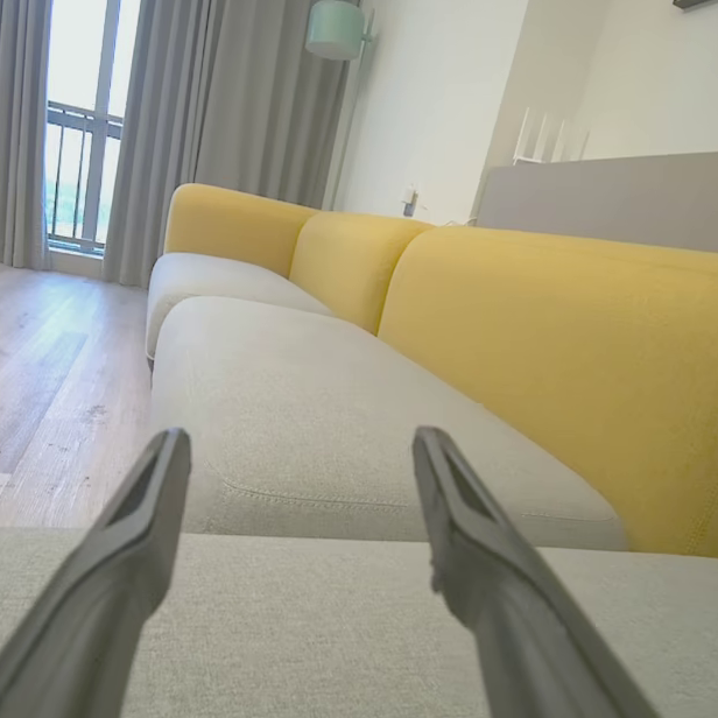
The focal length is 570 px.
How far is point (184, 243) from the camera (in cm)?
270.3
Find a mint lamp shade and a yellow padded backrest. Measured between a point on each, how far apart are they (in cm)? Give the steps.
Mint lamp shade: pixel (336, 21), depth ~ 282.1 cm
Yellow padded backrest: pixel (713, 377), depth ~ 68.0 cm
Gap across the image ~ 189.8 cm
Depth gap = 282.1 - 68.0 = 214.1 cm
Total distance = sqrt(gap across the image**2 + depth gap**2) = sqrt(189.8**2 + 214.1**2) = 286.1 cm
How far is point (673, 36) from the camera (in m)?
1.476
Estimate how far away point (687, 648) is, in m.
0.365
